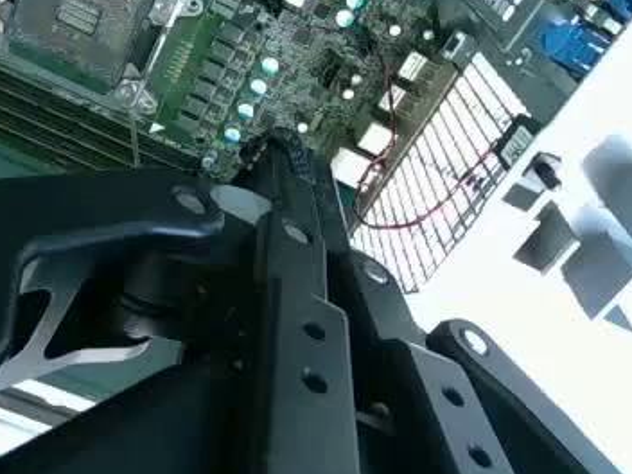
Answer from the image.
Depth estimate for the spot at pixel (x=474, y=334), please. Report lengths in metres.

0.124 m

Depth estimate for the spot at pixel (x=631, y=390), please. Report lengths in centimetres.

50.8 cm

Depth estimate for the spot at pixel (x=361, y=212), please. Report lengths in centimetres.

35.5 cm

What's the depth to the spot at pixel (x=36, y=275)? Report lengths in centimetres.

8.8 cm

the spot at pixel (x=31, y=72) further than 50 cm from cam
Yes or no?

no

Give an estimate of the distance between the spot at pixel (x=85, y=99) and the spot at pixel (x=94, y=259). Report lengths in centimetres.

27.8 cm

